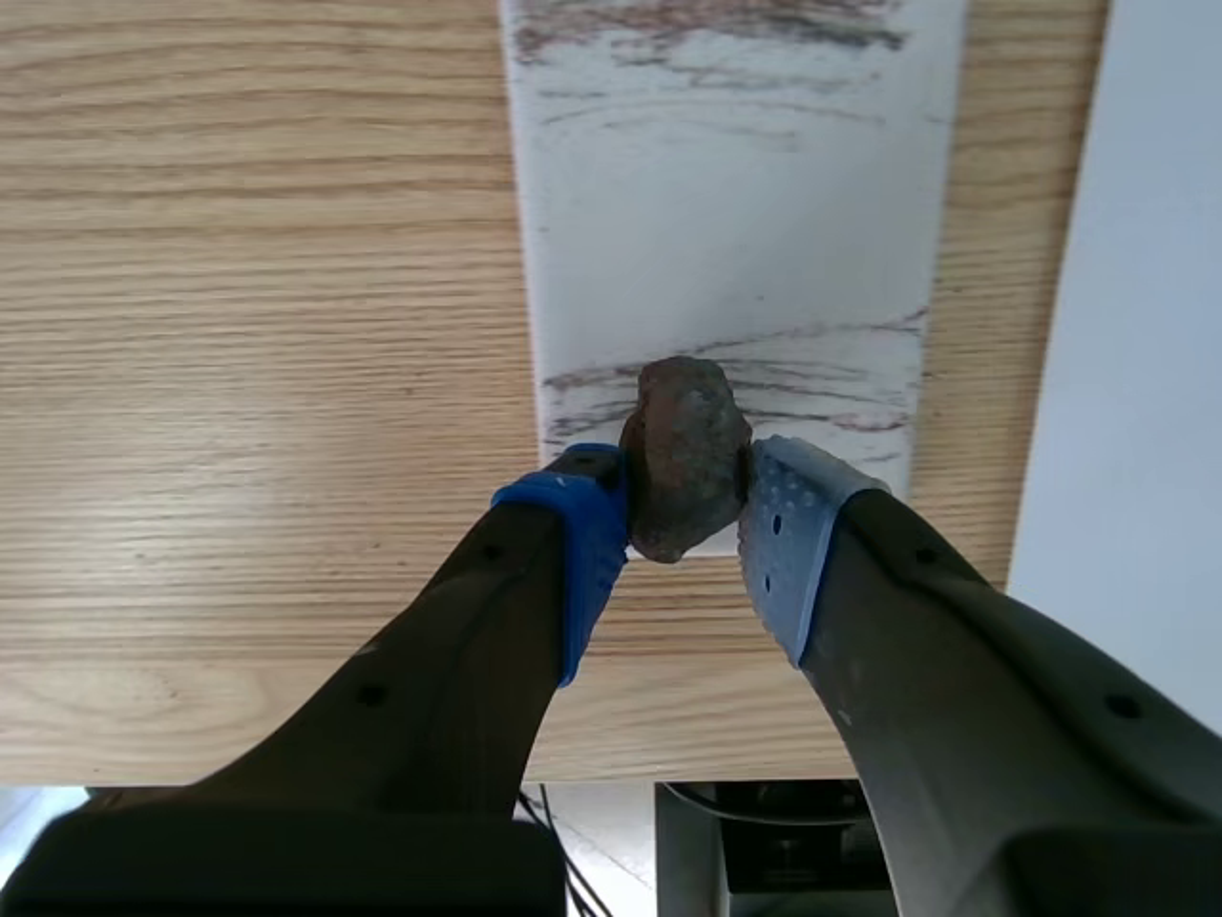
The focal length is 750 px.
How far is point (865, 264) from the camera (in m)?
0.108
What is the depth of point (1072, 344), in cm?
12.4
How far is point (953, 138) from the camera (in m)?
0.112
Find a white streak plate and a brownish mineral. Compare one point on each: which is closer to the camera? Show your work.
White streak plate: at (736, 211), depth ≈ 10.5 cm
Brownish mineral: at (684, 425), depth ≈ 12.5 cm
Comparison: 10.5 < 12.5
Answer: white streak plate
